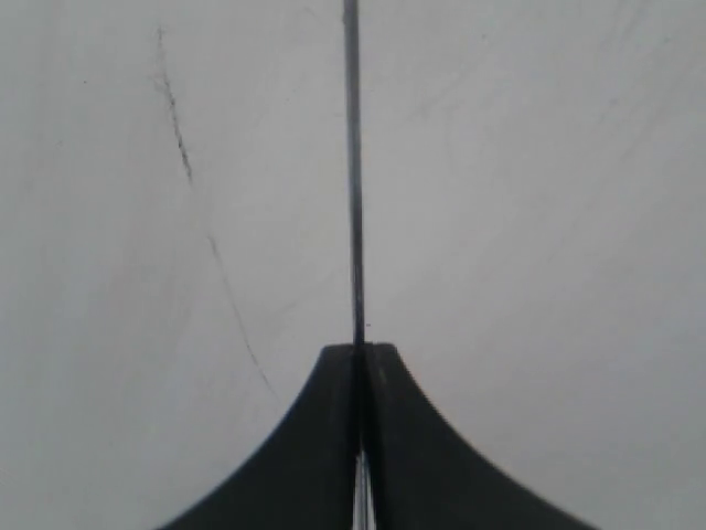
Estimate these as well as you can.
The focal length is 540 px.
<question>Compute the depth of point (670, 246) in camera coordinates. Use mm. Just the number.</question>
<answer>192</answer>
<question>What's the depth to the slip-prone skewer at (353, 166), in mm? Just the number.</question>
<answer>215</answer>
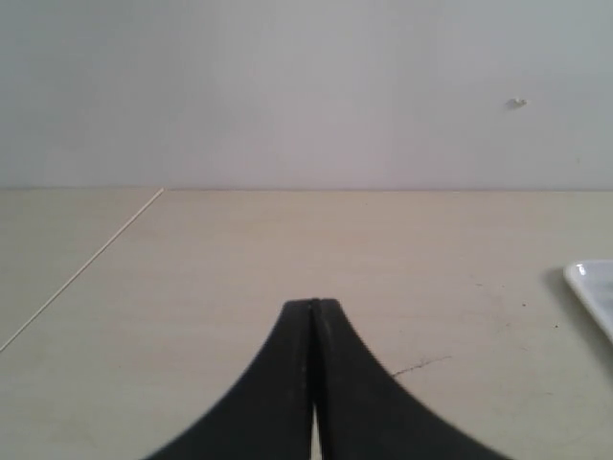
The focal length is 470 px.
<question>Compute the depth of point (45, 402) in camera coordinates. Use mm. Just the number.</question>
<answer>379</answer>
<question>What's the depth to the tray at (594, 288), in mm? Just the number.</question>
<answer>455</answer>
